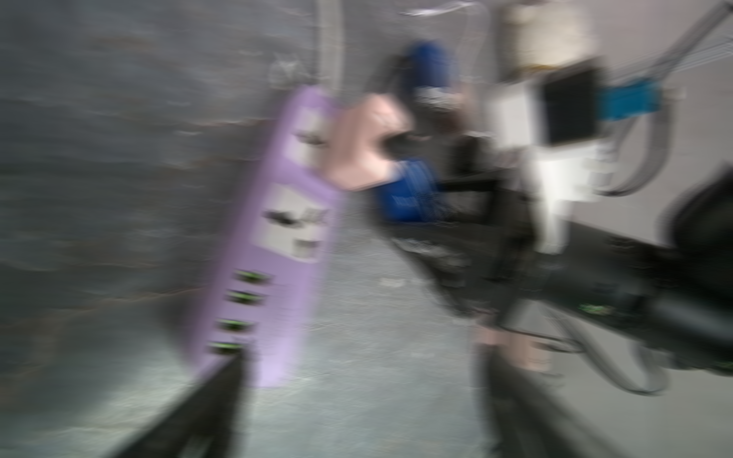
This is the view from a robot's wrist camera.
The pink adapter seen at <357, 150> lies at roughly 12.6 cm from the camera.
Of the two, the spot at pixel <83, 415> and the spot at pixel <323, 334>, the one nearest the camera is the spot at pixel <83, 415>.
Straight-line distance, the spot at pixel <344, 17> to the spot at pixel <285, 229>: 18.9 cm.
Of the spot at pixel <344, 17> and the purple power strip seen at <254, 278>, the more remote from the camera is the spot at pixel <344, 17>.
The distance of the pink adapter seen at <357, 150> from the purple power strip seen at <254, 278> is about 8.0 cm.
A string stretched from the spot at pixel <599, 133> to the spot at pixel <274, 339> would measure 18.2 cm.
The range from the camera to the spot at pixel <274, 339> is 13.4 cm.
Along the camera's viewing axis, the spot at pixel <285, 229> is 14.1 cm out.
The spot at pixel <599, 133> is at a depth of 11.7 cm.
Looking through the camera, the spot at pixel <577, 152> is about 12.5 cm away.
